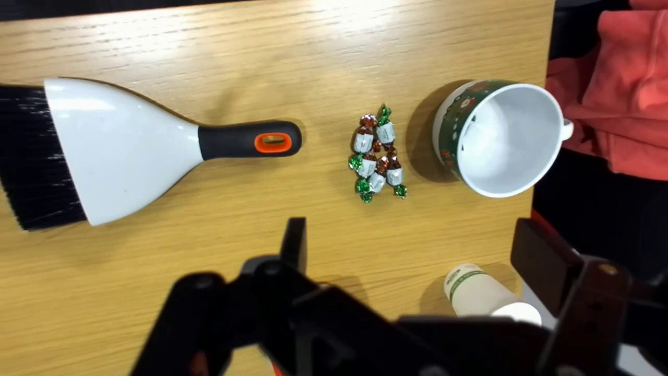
Checking: how far is the mug at 502,128 from my camera right now, in cm? No need to be exact.
Answer:
47 cm
the mug at 502,128 broader than 21 cm
Yes or no?
Answer:
No
